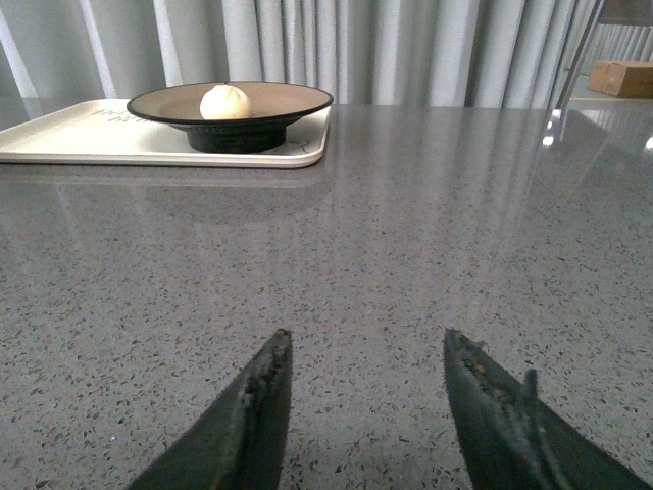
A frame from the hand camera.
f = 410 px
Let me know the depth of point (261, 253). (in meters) 0.270 meters
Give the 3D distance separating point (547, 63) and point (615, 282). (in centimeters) 53.7 centimeters
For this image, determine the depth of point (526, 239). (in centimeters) 29.1 centimeters
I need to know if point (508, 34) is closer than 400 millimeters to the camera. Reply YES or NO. NO
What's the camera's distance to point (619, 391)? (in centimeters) 17.4 centimeters
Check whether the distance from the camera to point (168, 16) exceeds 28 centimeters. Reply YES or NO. YES
